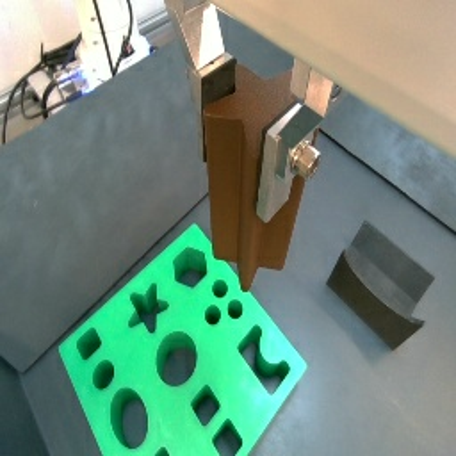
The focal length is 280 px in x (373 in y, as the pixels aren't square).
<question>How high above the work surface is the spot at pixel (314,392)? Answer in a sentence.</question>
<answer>The spot at pixel (314,392) is 0.0 centimetres above the work surface.</answer>
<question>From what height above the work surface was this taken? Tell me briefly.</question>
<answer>The camera is 41.0 centimetres above the work surface.</answer>
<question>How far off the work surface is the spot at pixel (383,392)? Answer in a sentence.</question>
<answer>The spot at pixel (383,392) is 0.0 centimetres above the work surface.</answer>
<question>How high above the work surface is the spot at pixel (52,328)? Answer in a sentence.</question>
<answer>Relative to the work surface, the height of the spot at pixel (52,328) is 1.6 centimetres.</answer>
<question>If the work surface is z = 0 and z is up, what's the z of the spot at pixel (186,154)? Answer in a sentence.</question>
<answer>The spot at pixel (186,154) is 5.9 centimetres above the work surface.</answer>
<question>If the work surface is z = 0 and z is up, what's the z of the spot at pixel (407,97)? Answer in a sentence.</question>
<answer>Relative to the work surface, the height of the spot at pixel (407,97) is 37.4 centimetres.</answer>
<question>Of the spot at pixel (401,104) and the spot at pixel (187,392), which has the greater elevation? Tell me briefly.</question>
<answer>The one that's higher is the spot at pixel (401,104).</answer>
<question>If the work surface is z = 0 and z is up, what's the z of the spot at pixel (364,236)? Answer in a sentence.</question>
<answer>The spot at pixel (364,236) is 2.3 centimetres above the work surface.</answer>
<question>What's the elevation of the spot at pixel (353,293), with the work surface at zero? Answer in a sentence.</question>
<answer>Measured up from the work surface, the spot at pixel (353,293) is at 2.8 centimetres.</answer>
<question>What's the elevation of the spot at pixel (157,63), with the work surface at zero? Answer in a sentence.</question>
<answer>The spot at pixel (157,63) is 15.1 centimetres above the work surface.</answer>
